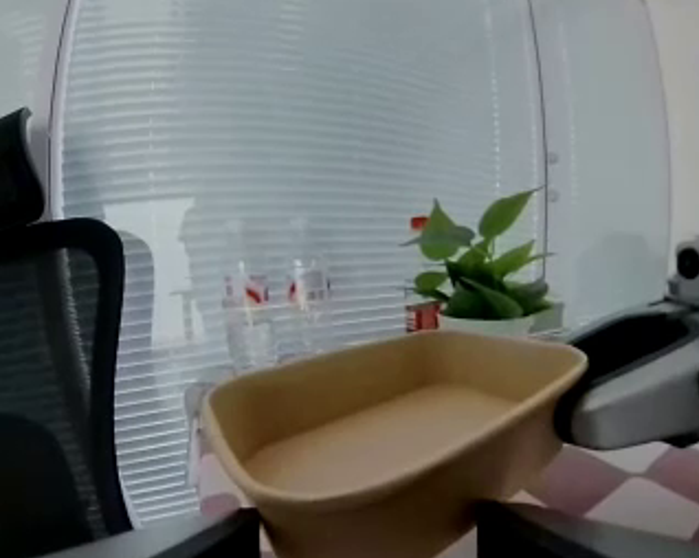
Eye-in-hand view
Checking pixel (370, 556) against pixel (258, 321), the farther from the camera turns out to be pixel (258, 321).
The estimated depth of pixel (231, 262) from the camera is 44.8 centimeters.
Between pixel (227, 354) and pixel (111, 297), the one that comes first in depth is pixel (111, 297).
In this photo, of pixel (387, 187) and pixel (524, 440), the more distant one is pixel (387, 187).
